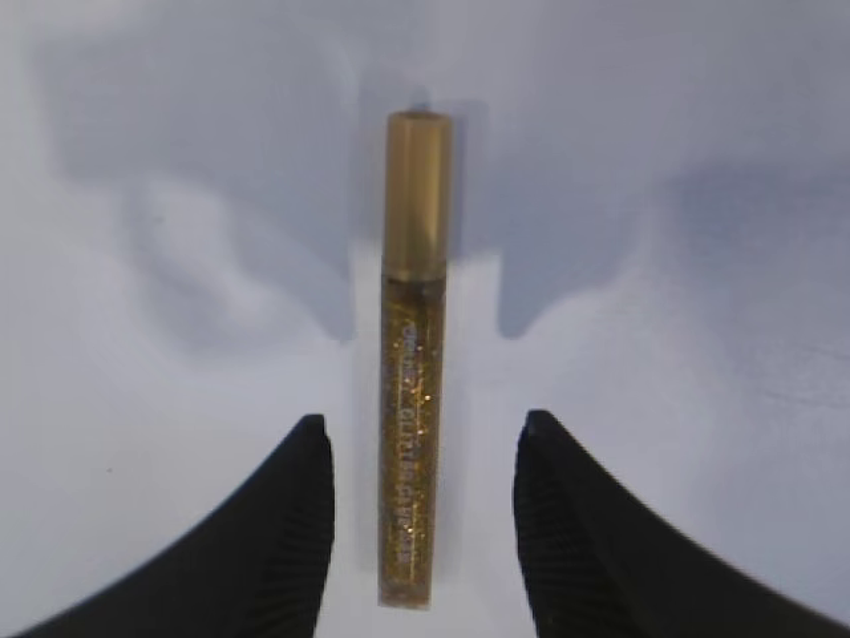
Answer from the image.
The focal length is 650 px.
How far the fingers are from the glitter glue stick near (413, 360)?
1.0 inches.
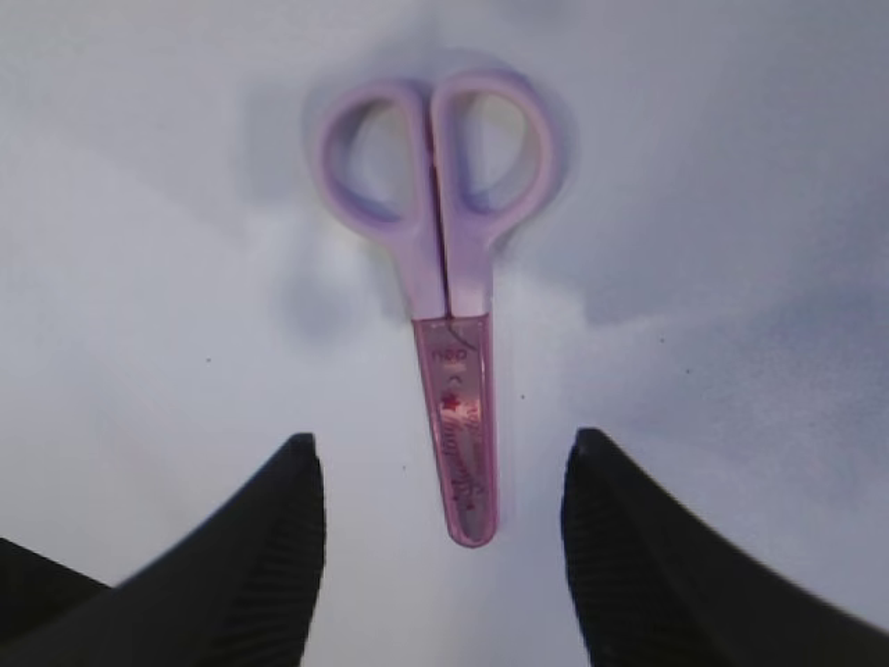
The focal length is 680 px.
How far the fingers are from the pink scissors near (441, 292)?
1.9 inches.
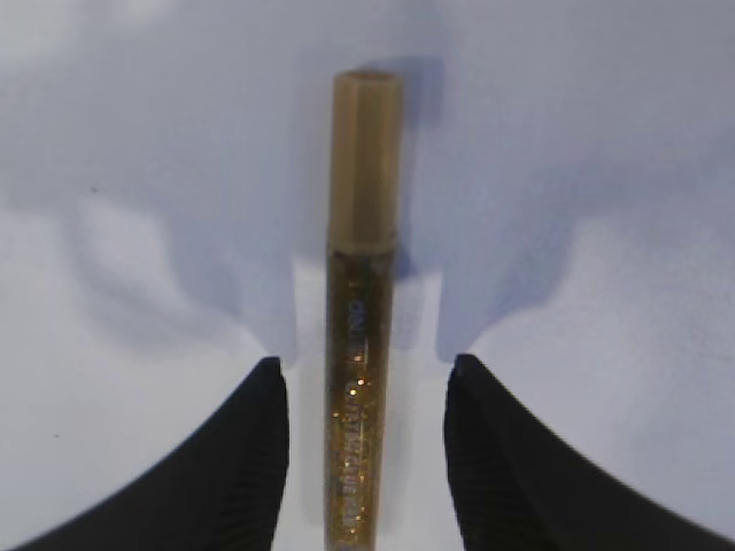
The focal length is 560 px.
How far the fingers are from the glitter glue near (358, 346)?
0.2 inches.
